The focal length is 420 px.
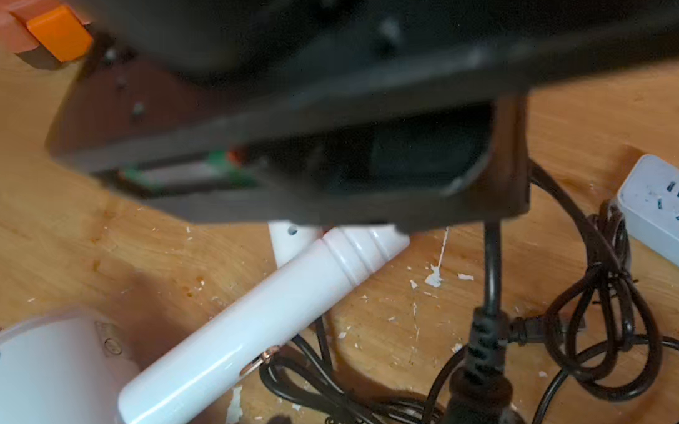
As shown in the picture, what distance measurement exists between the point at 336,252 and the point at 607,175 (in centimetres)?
20.6

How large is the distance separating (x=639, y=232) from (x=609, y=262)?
0.051 m

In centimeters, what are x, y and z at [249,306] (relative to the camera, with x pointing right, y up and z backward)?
(-4.6, -4.6, -23.5)

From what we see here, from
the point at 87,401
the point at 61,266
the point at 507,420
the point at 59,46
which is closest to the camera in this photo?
the point at 507,420

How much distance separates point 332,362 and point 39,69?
0.379m

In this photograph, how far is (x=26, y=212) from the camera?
0.355 metres

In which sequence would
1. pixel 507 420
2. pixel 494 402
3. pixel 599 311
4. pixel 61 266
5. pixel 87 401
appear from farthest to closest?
pixel 61 266 → pixel 599 311 → pixel 87 401 → pixel 494 402 → pixel 507 420

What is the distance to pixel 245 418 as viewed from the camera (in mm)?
262

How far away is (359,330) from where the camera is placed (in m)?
0.270

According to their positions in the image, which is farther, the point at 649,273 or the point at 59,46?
the point at 59,46

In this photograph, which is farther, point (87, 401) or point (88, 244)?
point (88, 244)

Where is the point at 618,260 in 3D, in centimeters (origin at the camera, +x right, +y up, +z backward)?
(16.4, -2.7, -22.6)

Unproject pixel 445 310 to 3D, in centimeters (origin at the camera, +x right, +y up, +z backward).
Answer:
(6.9, -5.8, -26.4)

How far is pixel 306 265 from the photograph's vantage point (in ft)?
0.777

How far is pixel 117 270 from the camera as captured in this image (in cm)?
31.9

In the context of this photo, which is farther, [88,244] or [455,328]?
[88,244]

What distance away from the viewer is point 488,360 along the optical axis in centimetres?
11.8

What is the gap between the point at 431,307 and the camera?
0.266 metres

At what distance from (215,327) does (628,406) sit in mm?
233

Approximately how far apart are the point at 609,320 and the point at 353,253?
0.486 feet

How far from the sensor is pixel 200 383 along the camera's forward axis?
225 millimetres

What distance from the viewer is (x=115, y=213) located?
1.116ft
